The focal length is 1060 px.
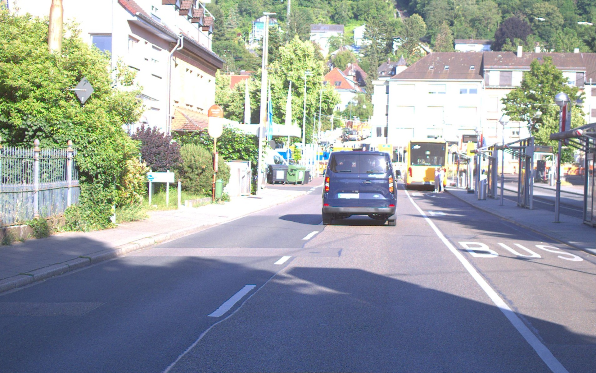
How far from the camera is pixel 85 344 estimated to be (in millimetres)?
9334

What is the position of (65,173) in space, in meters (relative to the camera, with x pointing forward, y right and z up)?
(22.42, -4.86, 0.20)

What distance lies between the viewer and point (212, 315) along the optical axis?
1120 cm

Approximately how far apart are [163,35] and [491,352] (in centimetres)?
4088

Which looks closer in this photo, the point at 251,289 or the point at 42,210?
the point at 251,289

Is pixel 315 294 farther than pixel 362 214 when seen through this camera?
No

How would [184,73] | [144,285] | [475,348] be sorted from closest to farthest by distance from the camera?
[475,348], [144,285], [184,73]

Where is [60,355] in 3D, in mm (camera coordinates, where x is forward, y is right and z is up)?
(8863, -1964, -1425)

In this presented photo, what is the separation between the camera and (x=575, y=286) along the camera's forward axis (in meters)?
14.6

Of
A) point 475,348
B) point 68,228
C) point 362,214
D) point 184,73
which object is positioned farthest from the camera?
point 184,73

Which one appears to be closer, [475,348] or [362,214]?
[475,348]

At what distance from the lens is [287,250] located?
2014 centimetres

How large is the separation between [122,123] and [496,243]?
8.49 metres

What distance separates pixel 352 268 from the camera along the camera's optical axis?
1669 cm

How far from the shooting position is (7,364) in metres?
8.50

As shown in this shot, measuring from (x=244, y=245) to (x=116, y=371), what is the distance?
13.0 metres

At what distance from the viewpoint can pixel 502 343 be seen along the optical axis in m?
9.56

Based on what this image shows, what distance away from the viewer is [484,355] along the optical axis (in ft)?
29.4

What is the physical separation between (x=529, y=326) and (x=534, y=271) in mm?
6040

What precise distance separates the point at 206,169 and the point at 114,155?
16839mm

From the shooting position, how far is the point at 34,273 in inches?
575

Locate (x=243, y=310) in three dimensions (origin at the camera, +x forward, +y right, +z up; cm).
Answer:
(1157, -57, -137)

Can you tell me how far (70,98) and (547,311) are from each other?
1288 cm
